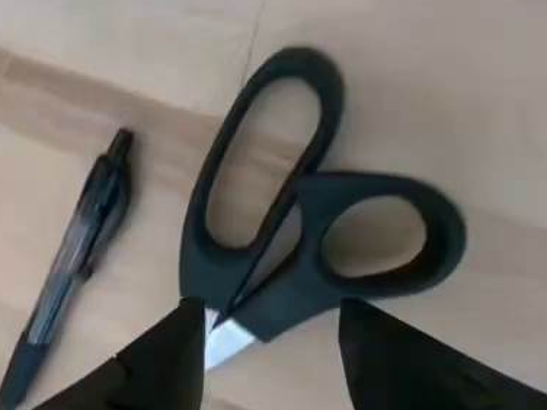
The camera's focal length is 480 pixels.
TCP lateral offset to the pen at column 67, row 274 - Left by 6.3 cm
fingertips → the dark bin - Not in view
